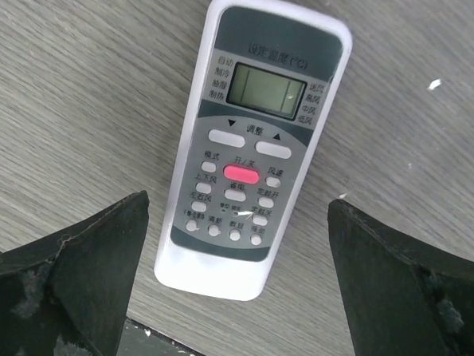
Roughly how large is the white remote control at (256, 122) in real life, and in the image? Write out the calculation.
True size ≈ 13.2 cm
Endpoints: (213, 296), (286, 2)
Size in the image = √((286 − 213)² + (296 − 2)²) = 303 px
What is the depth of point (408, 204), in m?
0.168
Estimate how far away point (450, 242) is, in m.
0.177
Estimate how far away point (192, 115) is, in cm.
13.2
